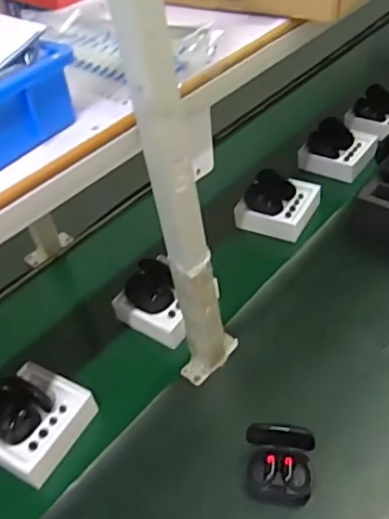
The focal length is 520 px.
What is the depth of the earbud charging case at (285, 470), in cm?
68.7
